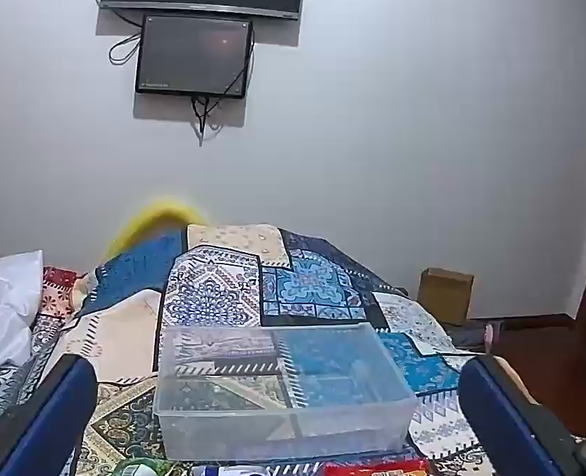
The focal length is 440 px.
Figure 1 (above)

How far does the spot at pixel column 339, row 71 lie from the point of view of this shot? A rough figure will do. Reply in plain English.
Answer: Roughly 5 ft from the viewpoint.
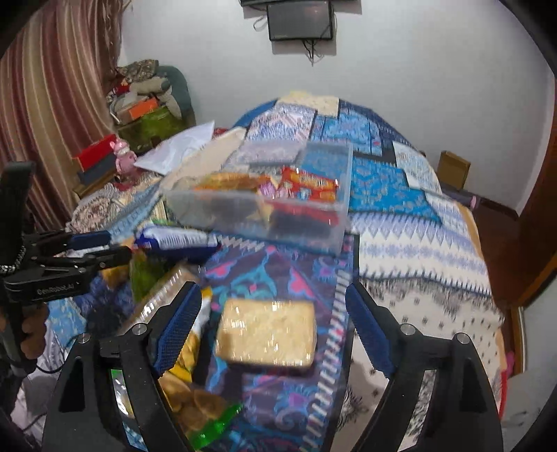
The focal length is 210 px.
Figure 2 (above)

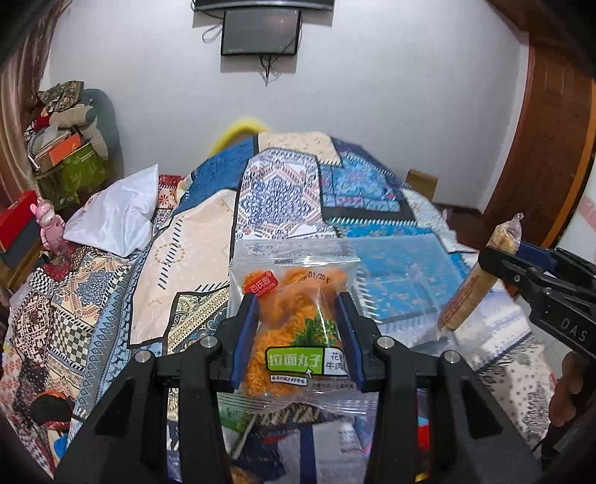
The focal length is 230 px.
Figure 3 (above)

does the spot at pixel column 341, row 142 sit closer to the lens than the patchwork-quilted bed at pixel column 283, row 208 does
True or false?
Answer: False
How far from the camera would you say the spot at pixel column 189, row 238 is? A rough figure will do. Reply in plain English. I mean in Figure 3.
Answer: Approximately 1 ft.
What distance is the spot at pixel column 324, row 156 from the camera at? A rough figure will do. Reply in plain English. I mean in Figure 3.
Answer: 2 ft from the camera.
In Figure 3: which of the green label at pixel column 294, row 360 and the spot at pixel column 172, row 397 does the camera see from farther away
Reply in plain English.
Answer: Farther: the spot at pixel column 172, row 397
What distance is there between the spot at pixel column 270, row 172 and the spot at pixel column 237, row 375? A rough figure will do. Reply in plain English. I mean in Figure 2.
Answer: 1 ft
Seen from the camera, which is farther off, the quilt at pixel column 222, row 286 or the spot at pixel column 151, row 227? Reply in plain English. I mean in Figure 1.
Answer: The spot at pixel column 151, row 227 is deeper.
